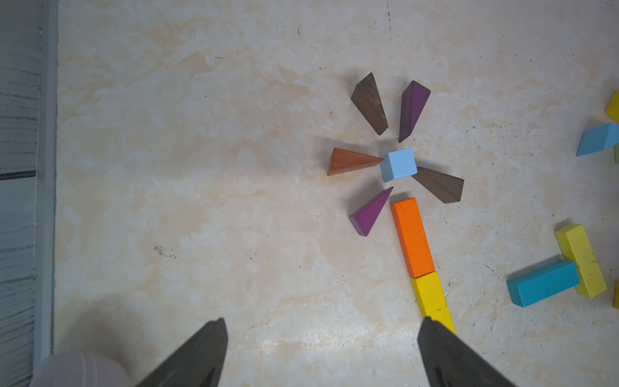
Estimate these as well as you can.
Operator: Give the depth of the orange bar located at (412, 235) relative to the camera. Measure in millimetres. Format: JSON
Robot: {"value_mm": 264}
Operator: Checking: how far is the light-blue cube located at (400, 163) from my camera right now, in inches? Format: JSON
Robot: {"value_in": 9.9}
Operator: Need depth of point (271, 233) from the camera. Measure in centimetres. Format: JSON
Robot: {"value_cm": 26.1}
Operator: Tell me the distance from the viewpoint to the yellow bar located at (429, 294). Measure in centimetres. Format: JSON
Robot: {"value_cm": 26.3}
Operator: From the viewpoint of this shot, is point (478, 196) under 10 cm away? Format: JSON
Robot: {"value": false}
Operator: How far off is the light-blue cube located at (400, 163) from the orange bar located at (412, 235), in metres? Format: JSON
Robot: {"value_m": 0.082}
